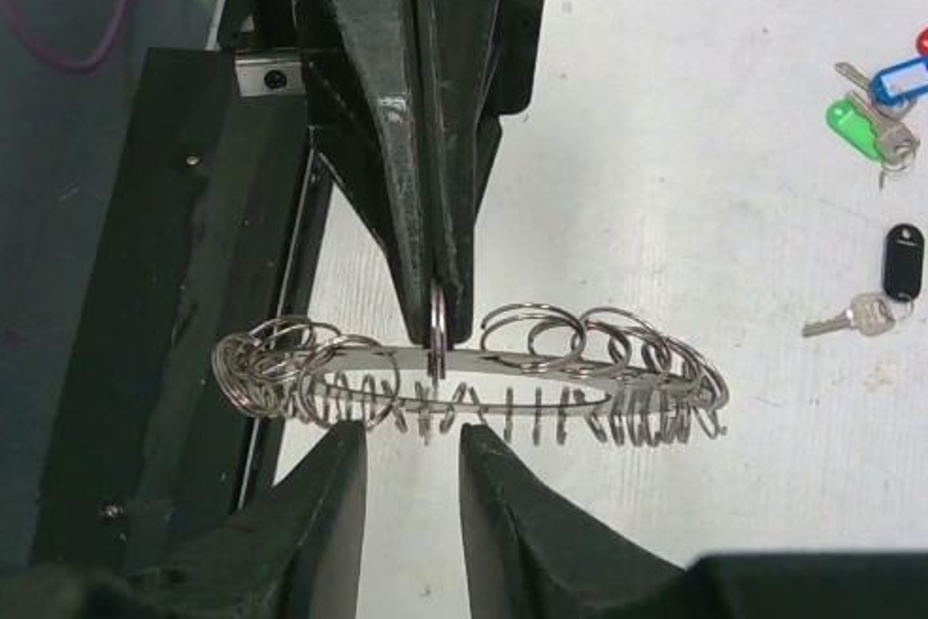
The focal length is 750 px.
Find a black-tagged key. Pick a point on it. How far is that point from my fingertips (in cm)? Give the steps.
Where the fingertips would meet: pixel (409, 440), depth ≈ 14.9 cm
Black-tagged key: pixel (904, 244), depth ≈ 44.3 cm
Forward = object depth - fingertip depth = 44.3 - 14.9 = 29.4 cm
Right of the fingertips ≈ 29.2 cm
Down from the fingertips ≈ -8.0 cm
Distance = √(forward² + right² + down²) = √(29.4² + 29.2² + (-8.0)²) = 42.2 cm
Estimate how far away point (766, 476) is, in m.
0.430
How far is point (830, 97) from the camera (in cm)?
47.0
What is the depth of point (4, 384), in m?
0.505
